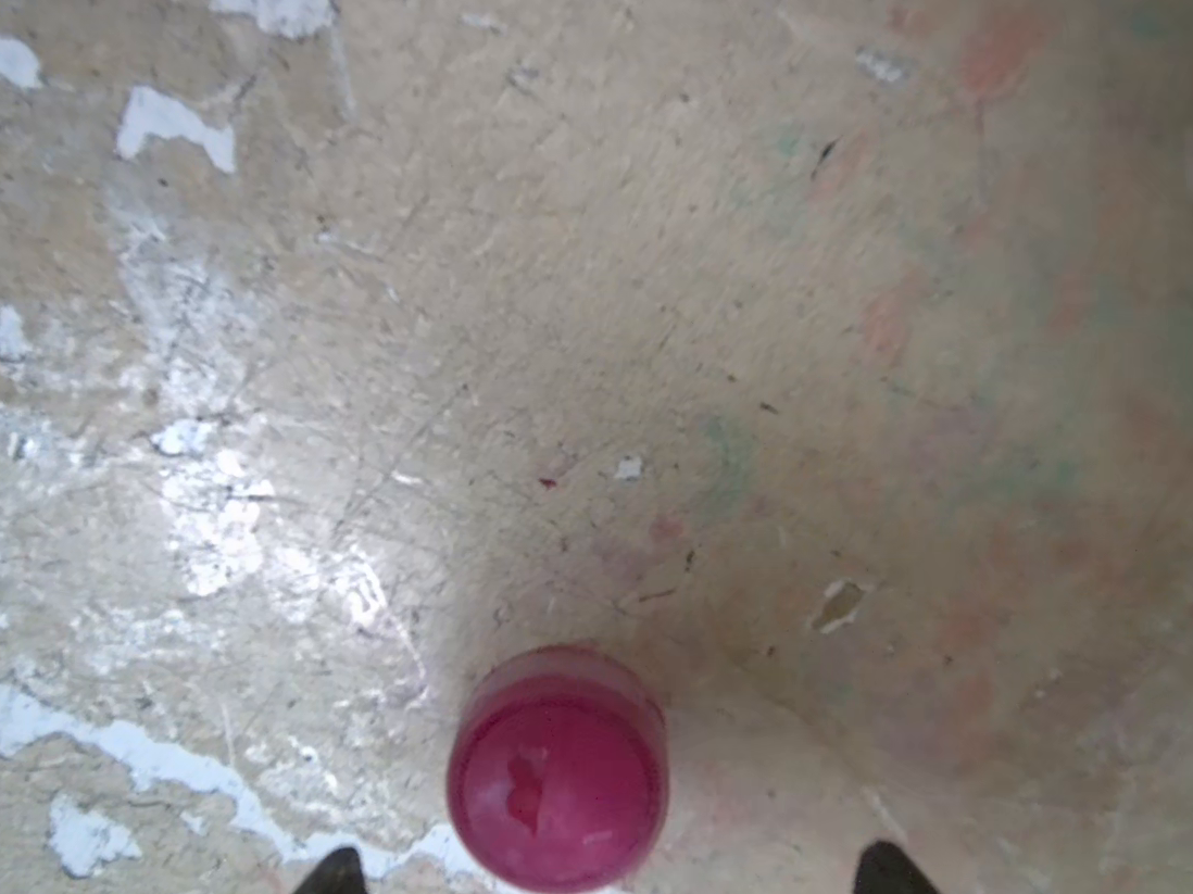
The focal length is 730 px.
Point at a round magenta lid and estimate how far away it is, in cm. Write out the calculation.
Pixel: (555, 775)
Opposite edges: (448, 771), (669, 771)
Apparent span = 669 − 448 = 221 px
Real span ≈ 3.3 cm
Depth = focal length × real span / apparent span = 730 × 3.3 / 221 = 10.9 cm
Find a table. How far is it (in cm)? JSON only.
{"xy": [1150, 387], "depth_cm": 10.5}
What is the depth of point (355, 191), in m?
0.100
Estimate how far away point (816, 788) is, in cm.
12.0
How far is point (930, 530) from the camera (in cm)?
11.0
